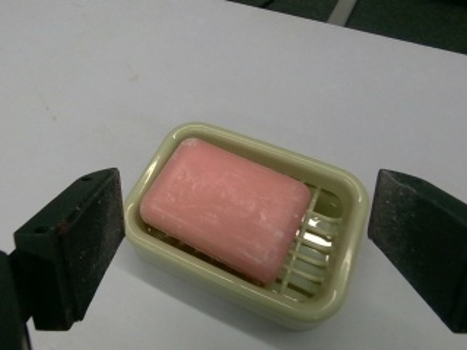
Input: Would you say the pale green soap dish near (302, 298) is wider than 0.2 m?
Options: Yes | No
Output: No
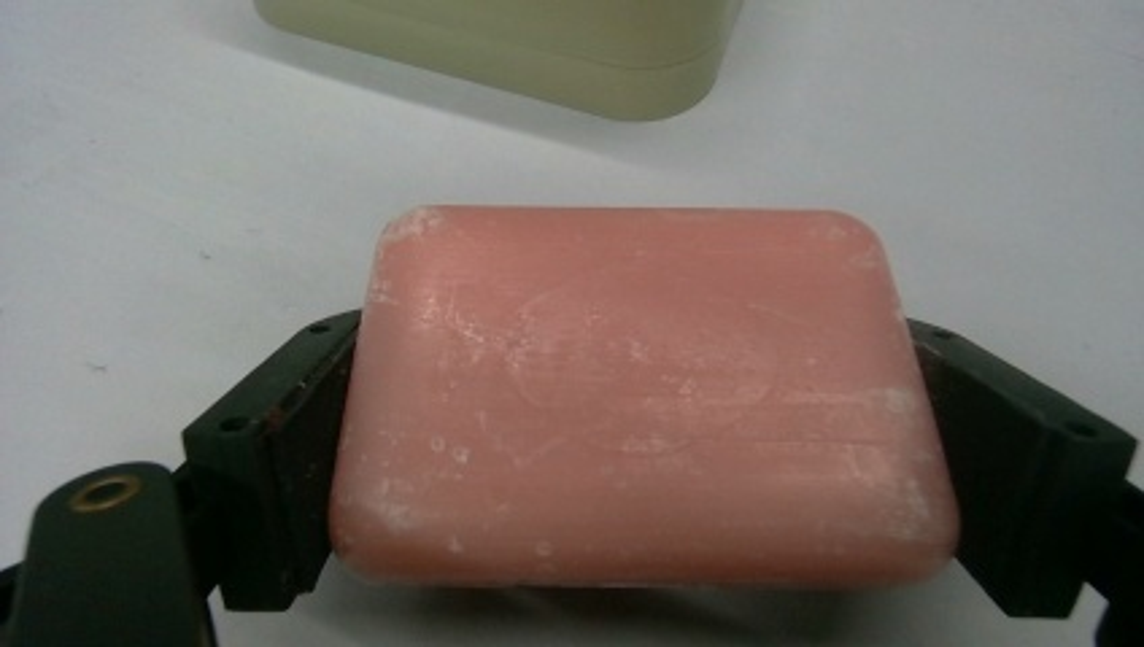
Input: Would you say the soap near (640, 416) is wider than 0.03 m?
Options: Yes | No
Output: Yes
